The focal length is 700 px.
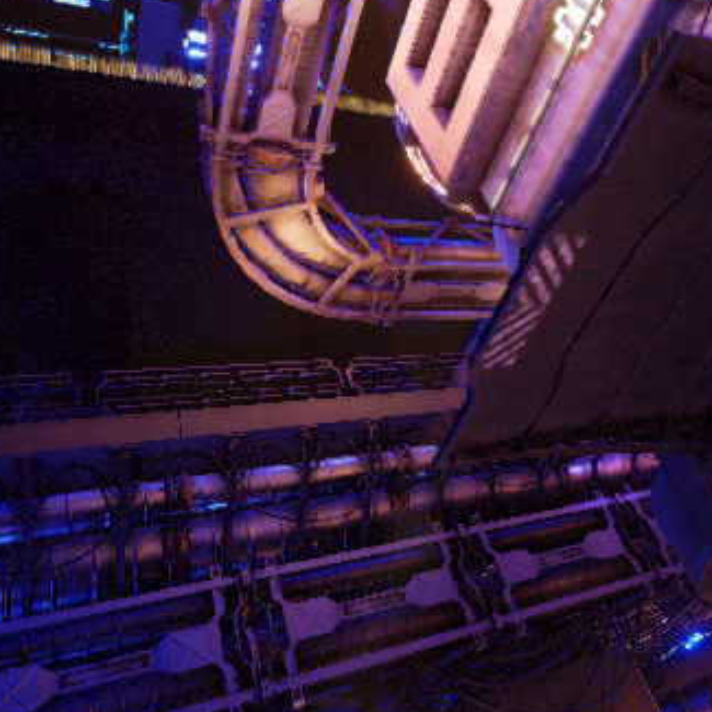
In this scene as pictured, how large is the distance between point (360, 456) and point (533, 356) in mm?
11405

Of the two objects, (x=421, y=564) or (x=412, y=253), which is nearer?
(x=421, y=564)

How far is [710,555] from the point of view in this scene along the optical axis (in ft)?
28.0

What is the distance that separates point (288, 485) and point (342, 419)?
5.84 feet

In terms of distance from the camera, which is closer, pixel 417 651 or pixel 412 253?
pixel 417 651

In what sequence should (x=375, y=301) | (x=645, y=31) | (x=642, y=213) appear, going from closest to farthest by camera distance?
(x=642, y=213) → (x=645, y=31) → (x=375, y=301)

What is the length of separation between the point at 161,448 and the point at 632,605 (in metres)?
13.1

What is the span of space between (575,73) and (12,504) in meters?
12.0

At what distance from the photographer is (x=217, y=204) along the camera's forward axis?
17152 mm

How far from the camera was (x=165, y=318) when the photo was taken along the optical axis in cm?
8191

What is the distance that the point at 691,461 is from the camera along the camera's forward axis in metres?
8.31

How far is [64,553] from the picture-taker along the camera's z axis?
49.9ft

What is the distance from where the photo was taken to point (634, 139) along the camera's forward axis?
12.6 ft

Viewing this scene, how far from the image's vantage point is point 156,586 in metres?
15.6

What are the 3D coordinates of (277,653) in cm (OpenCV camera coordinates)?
(-135, 575, 1500)

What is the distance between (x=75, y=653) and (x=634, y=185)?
13744mm

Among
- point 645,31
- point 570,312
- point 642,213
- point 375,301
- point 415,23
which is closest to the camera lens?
point 642,213

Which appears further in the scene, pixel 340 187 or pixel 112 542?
pixel 340 187

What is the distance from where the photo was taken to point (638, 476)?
20.2 metres

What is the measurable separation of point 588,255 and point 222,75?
12.7 m

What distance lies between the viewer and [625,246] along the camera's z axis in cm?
464

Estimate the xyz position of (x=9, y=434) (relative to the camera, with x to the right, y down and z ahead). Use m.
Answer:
(-5.96, 1.30, 14.21)

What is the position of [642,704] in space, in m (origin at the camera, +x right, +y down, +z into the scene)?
(7.88, 9.42, 18.95)
